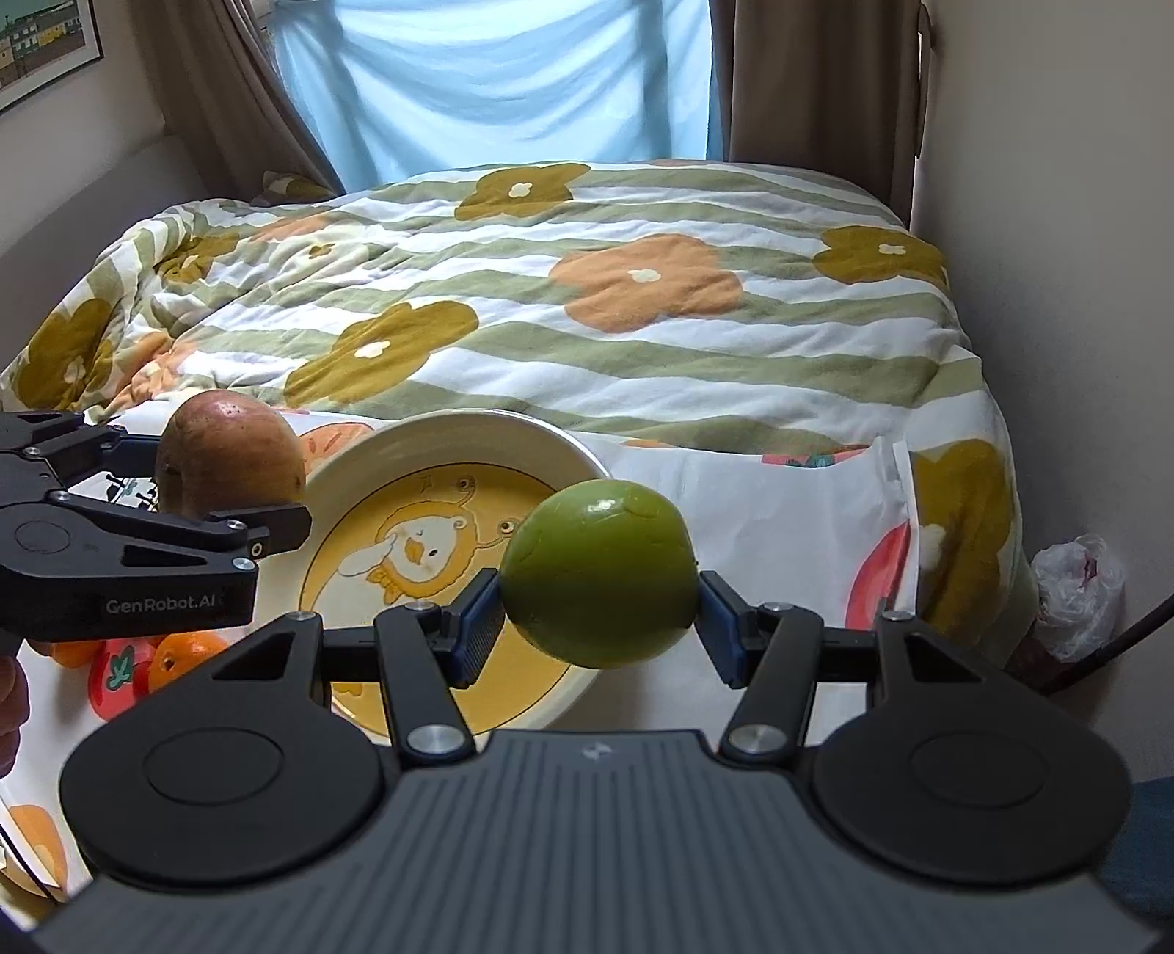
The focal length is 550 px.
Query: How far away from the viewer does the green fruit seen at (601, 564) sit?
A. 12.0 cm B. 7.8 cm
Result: A.
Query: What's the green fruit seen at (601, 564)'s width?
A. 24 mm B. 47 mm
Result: B.
